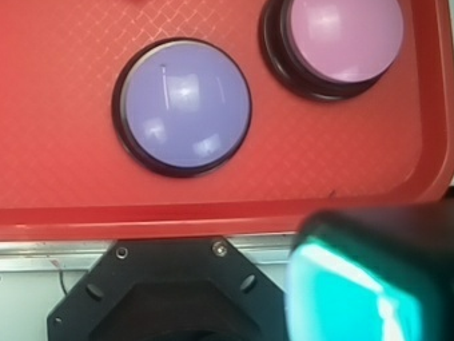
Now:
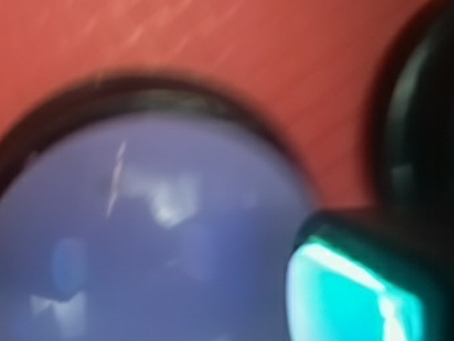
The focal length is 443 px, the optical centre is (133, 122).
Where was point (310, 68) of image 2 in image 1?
[230, 28]
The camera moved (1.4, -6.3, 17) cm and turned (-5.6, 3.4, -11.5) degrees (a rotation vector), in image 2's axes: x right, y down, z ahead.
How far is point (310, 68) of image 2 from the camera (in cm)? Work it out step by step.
In image 1: (230, 28)
Lens distortion: small
Corrected for the turn = (230, 28) rotated by (5.6, -3.4, 11.5) degrees = (226, 3)
Parallax in x = 226 − 310 = -84 px
Pixels from centre = 226 − 133 = 93 px
Depth = (focal length × move right − pixels from centre × move ahead) ÷ parallax = (443 × 1.4 − 93 × 17) ÷ (-84) = (620.2 − 1581) ÷ (-84) = -960.8 ÷ (-84) = 11.4 cm
